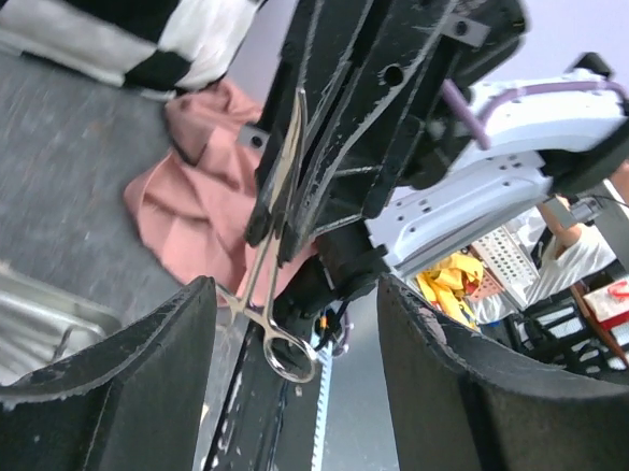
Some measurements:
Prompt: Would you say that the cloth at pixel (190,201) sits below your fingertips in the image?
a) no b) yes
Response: a)

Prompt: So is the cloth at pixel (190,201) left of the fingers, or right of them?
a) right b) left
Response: b)

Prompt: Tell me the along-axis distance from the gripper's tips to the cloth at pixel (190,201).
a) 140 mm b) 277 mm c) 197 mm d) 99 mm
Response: b)

